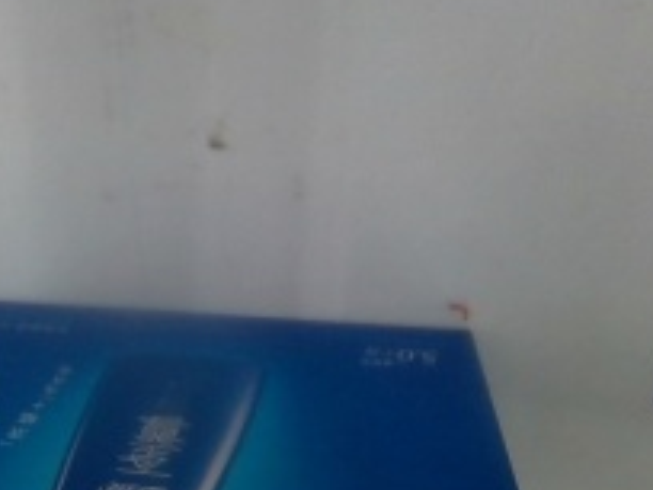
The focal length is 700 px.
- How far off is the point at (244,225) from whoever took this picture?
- around 31.6cm
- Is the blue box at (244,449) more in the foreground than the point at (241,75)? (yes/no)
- yes
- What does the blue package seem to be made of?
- It seems to be made of cardboard.
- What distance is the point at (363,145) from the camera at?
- around 30.1cm
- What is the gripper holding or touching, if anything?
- No gripper is visible.
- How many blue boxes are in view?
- There is one blue box in view.
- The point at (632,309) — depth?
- around 32.6cm
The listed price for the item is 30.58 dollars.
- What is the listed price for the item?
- The listed price is 30.58 dollars.
